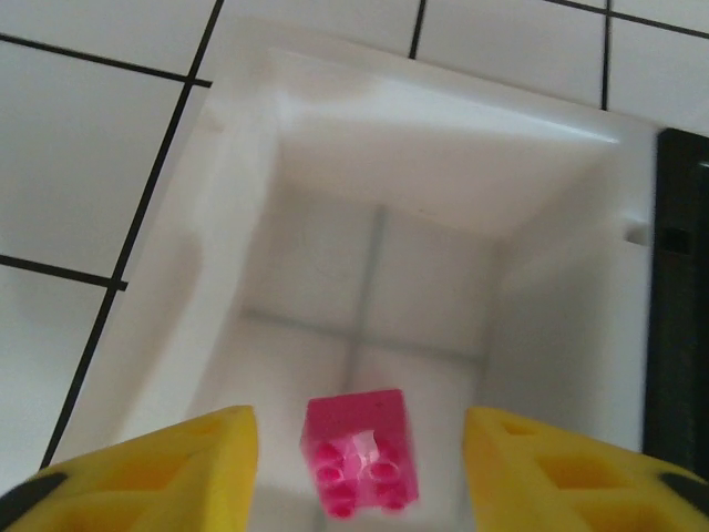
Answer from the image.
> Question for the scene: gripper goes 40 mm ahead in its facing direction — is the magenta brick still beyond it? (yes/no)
No.
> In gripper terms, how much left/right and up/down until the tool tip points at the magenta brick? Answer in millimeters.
left: 0, down: 28
